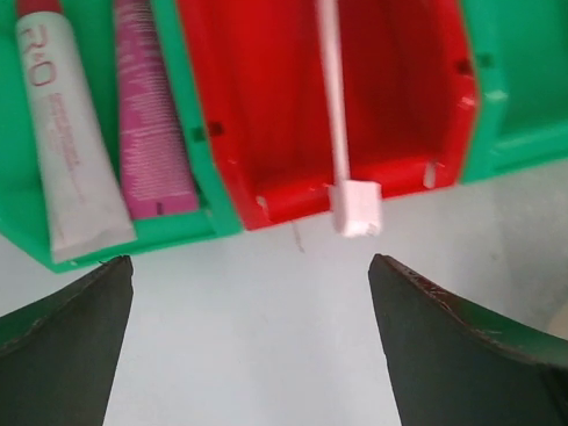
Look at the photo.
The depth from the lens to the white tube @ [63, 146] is 24.8 cm.
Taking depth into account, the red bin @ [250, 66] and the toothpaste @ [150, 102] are 7.1 cm apart.
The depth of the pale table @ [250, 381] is 30.6 cm.
